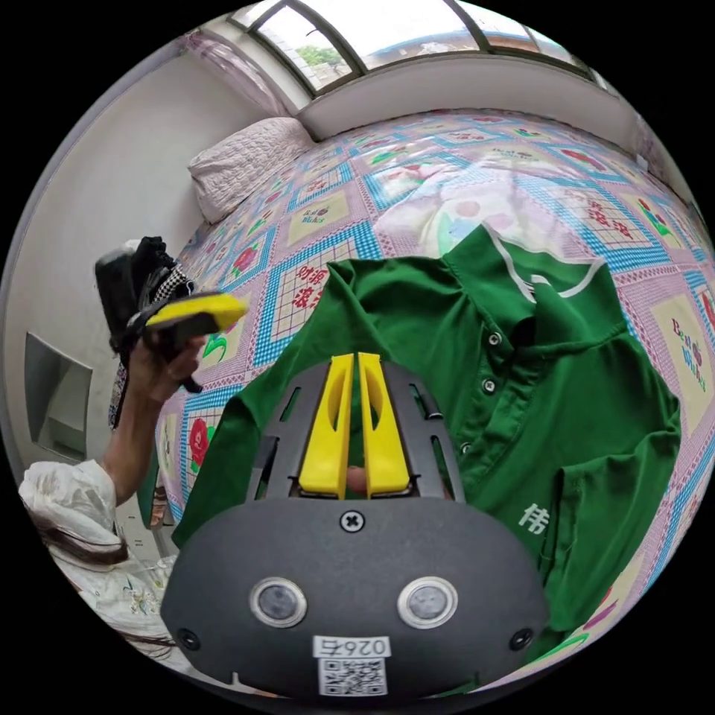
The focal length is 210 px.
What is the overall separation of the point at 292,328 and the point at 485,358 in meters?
0.249

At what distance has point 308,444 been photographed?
2.81 inches

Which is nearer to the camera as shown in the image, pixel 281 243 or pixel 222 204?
pixel 281 243

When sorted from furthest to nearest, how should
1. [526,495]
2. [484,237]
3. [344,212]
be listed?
[344,212]
[484,237]
[526,495]

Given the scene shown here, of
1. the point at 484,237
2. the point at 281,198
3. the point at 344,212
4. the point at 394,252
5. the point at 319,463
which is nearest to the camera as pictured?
the point at 319,463

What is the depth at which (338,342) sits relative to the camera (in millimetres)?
226

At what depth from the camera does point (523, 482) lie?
0.117 meters

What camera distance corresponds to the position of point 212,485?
0.247 m

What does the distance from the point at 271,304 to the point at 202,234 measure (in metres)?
1.882

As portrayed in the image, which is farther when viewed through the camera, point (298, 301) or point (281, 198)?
point (281, 198)

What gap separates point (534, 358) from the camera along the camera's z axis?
0.448 ft

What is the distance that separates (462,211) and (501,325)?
0.711 ft

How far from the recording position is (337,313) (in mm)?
237

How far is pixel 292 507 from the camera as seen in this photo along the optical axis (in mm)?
47

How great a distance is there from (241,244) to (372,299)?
672 millimetres

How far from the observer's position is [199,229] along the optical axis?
136.0cm

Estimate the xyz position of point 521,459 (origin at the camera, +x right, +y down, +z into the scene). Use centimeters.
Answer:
(12.6, 7.5, 12.2)

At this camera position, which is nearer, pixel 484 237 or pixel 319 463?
pixel 319 463

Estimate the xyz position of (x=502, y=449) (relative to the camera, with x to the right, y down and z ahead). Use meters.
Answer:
(0.109, 0.066, 0.129)

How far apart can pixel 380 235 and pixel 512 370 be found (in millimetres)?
267

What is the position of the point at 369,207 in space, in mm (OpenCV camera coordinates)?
(21, -301, 344)

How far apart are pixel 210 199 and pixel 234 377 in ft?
5.312

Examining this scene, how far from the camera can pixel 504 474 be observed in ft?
0.408
